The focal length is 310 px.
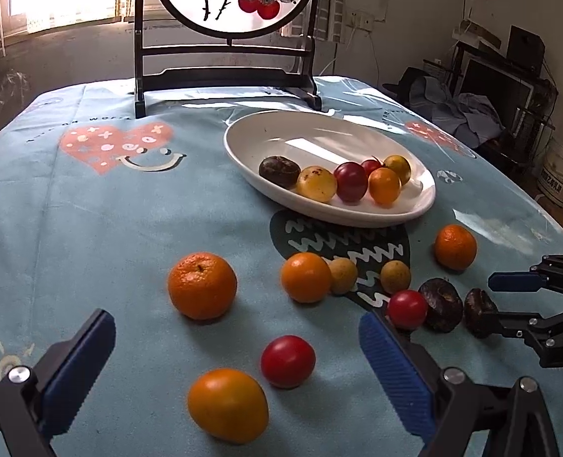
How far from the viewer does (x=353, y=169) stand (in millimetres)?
299

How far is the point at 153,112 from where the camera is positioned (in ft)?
1.463

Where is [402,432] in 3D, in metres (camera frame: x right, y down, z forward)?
(0.079, 0.123, 0.146)

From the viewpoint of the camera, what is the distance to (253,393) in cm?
13.0

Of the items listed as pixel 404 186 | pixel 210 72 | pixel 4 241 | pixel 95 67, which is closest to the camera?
pixel 4 241

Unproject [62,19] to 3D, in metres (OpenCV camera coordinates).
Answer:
(-0.721, -0.737, 0.665)

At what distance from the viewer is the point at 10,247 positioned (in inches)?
7.08

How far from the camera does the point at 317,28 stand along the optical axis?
97.8 cm

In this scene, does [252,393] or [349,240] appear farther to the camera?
[349,240]

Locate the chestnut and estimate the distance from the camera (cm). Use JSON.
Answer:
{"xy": [480, 312], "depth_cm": 20.4}

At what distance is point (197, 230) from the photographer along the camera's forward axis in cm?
25.0

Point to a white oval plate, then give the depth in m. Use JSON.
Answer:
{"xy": [276, 133], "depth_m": 0.414}

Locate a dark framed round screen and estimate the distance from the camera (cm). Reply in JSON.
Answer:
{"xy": [231, 9], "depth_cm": 45.3}

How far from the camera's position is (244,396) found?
0.416 ft

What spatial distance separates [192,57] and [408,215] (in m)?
1.075

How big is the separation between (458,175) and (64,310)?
520mm

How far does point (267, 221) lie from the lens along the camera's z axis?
10.79 inches

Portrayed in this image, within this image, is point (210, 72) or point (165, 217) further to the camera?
point (210, 72)

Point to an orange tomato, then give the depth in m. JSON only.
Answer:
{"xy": [227, 405], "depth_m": 0.121}

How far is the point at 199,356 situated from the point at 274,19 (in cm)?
56.9

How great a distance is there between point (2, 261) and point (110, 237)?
0.101 metres

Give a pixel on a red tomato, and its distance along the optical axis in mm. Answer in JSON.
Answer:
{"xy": [287, 360], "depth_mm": 154}
